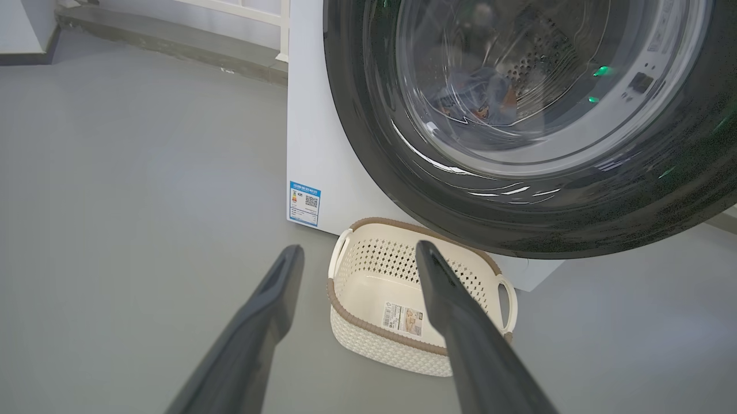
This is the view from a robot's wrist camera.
I'd like to know the width of the blue sticker. In inches, please.
=> around 2.6 in
How far away from the viewer does the basket sit, in inches?
=> around 23.0 in
closer one? the white railing / the white washing machine at <441, 133>
=> the white washing machine
